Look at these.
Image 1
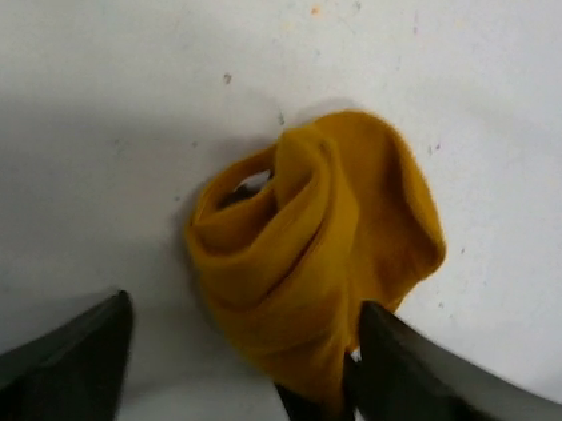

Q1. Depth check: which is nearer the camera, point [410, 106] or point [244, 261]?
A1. point [244, 261]

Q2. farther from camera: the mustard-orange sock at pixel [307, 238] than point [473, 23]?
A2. no

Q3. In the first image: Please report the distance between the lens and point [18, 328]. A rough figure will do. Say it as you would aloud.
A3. one hundred thirty-three millimetres

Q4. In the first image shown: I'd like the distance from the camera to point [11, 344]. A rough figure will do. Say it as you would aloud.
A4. one hundred thirty-three millimetres

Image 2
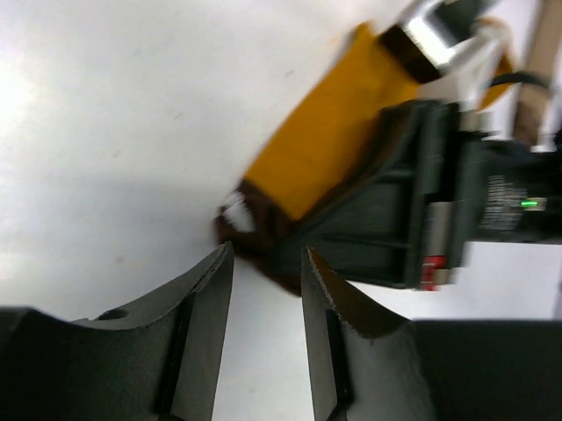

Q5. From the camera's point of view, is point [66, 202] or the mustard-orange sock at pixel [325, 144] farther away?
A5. the mustard-orange sock at pixel [325, 144]

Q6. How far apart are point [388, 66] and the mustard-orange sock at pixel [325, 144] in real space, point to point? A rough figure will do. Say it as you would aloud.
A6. seventy-three millimetres

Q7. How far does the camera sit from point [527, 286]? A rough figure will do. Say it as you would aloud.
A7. four hundred eighty-seven millimetres

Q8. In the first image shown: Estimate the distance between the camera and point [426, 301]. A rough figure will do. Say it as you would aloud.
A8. two hundred sixty-eight millimetres

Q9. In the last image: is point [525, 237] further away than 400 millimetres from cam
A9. no

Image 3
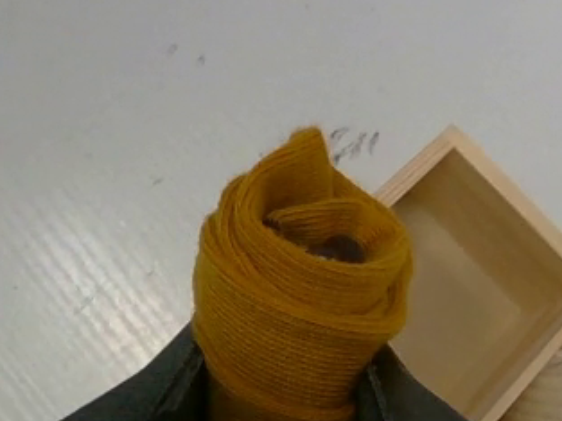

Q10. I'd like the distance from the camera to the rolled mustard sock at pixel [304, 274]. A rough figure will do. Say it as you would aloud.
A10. one hundred ten millimetres

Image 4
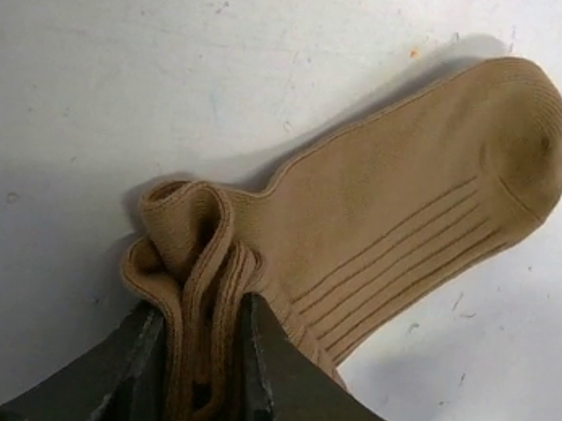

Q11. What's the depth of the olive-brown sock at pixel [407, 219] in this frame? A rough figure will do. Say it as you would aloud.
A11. two hundred three millimetres

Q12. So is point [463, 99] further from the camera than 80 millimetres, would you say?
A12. yes

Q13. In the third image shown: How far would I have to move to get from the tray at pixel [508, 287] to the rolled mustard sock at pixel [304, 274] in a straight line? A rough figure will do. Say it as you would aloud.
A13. one hundred ninety-seven millimetres

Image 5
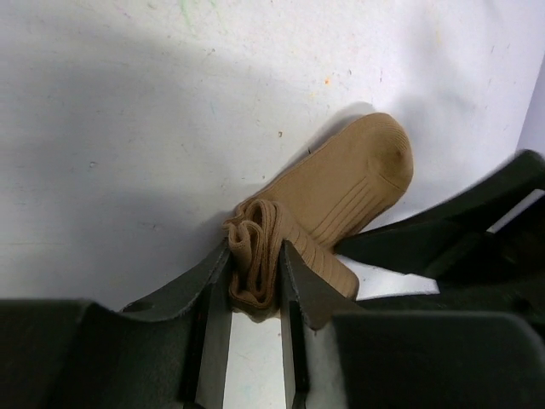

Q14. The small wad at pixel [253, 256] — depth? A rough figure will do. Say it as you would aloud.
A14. one hundred forty-three millimetres

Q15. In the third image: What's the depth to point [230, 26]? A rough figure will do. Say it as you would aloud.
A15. three hundred ten millimetres

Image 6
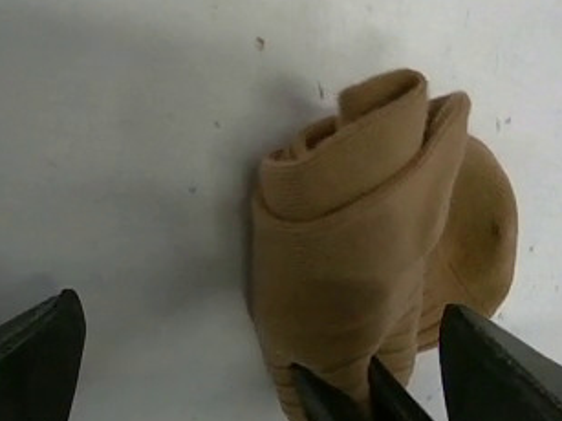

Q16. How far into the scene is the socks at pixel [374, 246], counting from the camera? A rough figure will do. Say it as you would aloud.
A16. one hundred sixty-eight millimetres

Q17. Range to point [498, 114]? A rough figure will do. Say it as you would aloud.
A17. two hundred sixty millimetres

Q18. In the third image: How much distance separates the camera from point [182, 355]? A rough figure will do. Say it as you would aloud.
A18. one hundred seventeen millimetres

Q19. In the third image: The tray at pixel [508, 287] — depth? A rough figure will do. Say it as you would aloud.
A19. two hundred eighty-three millimetres

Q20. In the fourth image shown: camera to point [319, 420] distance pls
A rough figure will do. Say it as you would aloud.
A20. seventy-seven millimetres

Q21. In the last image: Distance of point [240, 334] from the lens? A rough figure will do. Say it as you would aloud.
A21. two hundred four millimetres

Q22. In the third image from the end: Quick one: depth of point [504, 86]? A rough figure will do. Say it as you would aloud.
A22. two hundred nine millimetres

